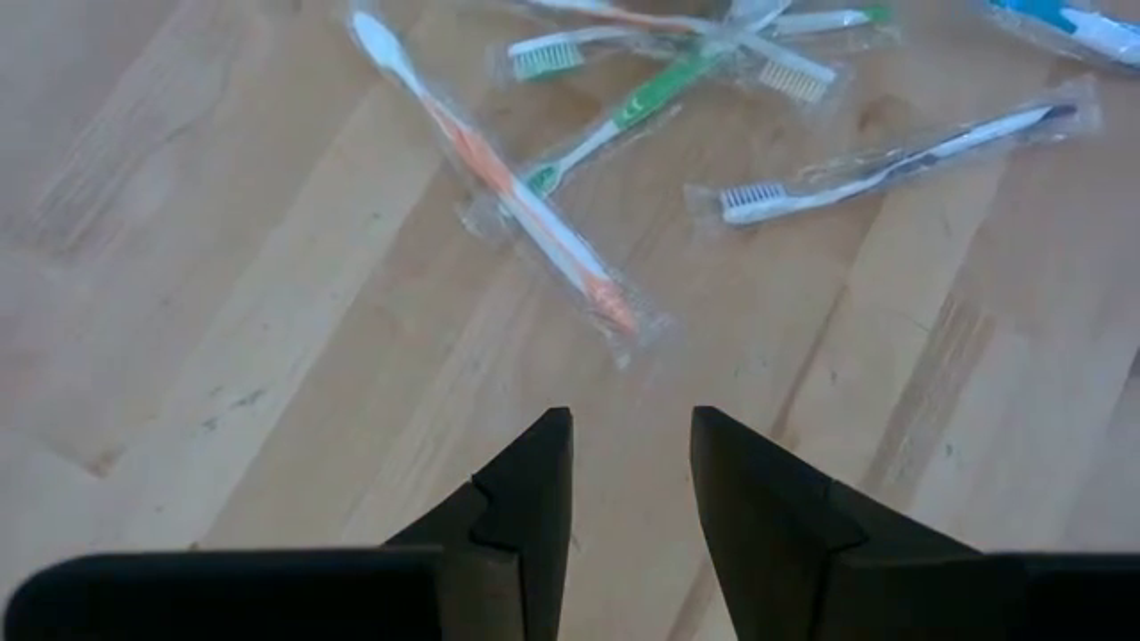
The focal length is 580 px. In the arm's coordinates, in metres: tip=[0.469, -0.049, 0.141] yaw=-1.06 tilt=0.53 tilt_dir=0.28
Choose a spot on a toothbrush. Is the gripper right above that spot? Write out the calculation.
Toothbrush: pixel (754, 203)
Where the gripper would land: (557, 424)
Gap right in the picture ≈ 0.088 m
Gap up in the picture ≈ 0.098 m
Picture right, in the arm's axes = (cos(yaw), sin(yaw)) = (cos(-1.06), sin(-1.06)) = (0.489, -0.872)
Picture up, in the arm's axes = (-sin(yaw), cos(yaw)) = (0.872, 0.489)
Move = gap right × picture right + gap up × picture up = 0.088 × (0.489, -0.872) + 0.098 × (0.872, 0.489) = (0.128, -0.029) m
Target = tip + move = (0.469, -0.049) + (0.128, -0.029) = (0.597, -0.078) m
Length of the move = √(0.128² + (-0.029)²) = 0.131 m
Lined up (within 0.02 m)? 0.131 ≥ 0.02, so no
